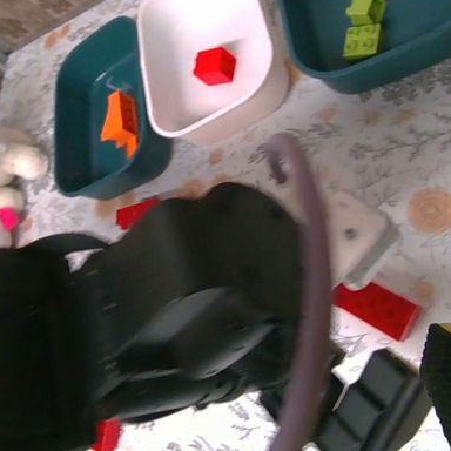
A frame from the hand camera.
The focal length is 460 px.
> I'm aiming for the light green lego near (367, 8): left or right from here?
right
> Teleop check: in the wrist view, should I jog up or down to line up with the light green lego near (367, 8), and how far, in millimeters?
29 mm up
